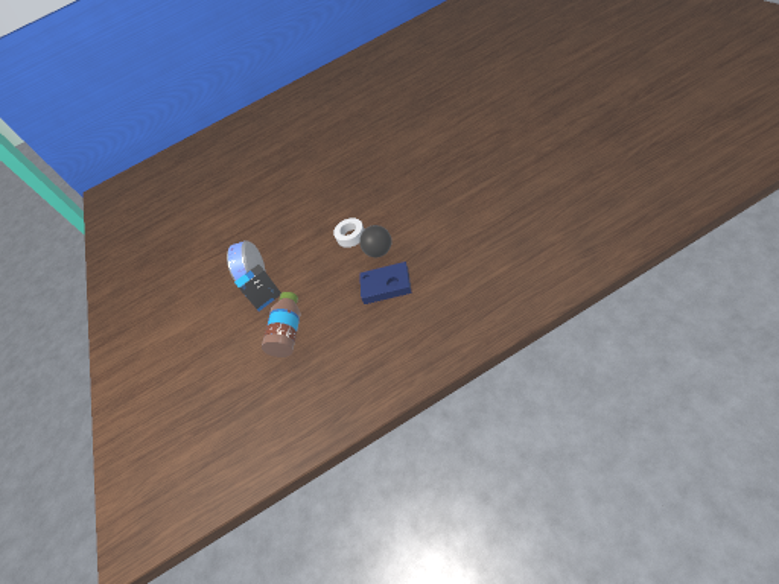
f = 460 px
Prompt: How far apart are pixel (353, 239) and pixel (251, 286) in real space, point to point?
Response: approx. 0.201 m

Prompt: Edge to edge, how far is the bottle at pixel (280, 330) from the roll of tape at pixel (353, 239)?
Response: approx. 0.138 m

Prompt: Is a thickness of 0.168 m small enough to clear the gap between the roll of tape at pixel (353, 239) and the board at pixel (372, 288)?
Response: no

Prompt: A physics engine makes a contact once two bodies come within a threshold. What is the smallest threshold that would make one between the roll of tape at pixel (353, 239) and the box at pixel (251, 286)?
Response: approx. 0.142 m

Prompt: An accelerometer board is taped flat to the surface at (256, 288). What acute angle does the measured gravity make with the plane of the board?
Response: approx. 1°

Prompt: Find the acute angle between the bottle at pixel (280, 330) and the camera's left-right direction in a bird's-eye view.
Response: approx. 87°

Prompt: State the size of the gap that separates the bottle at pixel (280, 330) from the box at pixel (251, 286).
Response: approx. 0.032 m

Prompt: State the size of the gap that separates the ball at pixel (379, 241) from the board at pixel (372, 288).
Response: approx. 0.027 m

